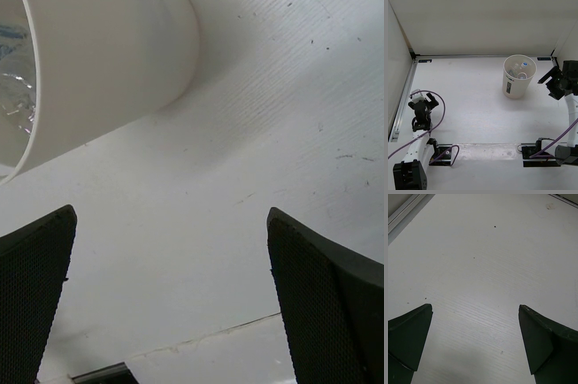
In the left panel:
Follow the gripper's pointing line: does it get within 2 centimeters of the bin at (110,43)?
No
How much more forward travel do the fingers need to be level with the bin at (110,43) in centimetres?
13.2 centimeters
